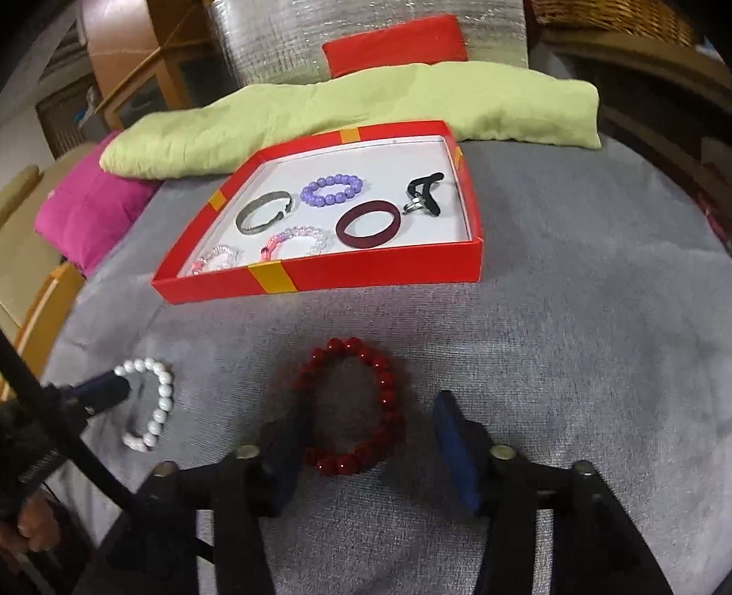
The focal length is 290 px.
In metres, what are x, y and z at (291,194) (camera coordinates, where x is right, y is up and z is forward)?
(-0.078, 0.109, 0.288)

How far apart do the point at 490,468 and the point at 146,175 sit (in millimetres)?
620

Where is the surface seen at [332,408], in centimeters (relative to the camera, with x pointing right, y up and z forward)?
(-1.6, -5.3, 13.1)

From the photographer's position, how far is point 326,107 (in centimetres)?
34.2

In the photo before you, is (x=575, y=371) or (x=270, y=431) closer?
(x=270, y=431)

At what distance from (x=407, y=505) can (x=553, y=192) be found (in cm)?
27.9

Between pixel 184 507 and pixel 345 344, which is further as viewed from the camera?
pixel 345 344

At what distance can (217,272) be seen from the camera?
185 millimetres

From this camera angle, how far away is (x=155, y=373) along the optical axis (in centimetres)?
17.1

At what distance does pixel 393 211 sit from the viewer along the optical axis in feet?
0.71

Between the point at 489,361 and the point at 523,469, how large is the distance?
0.07 metres

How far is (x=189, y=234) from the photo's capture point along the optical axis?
10.16 inches

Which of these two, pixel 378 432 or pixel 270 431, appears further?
pixel 378 432

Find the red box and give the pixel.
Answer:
(380, 273)

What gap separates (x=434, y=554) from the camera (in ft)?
0.26

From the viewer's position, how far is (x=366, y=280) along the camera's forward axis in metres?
0.18

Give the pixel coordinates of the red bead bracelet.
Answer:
(355,403)

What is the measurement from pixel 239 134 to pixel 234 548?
1.492 ft

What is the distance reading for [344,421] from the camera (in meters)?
0.13
